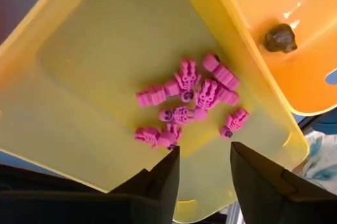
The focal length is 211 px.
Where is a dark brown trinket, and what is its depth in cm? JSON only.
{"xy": [279, 36], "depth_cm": 15.2}
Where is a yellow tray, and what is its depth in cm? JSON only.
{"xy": [69, 94], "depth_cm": 16.1}
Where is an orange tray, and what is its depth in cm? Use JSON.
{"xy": [308, 55], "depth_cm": 16.6}
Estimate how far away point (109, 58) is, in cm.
15.1
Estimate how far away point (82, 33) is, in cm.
13.7
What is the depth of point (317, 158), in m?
1.734
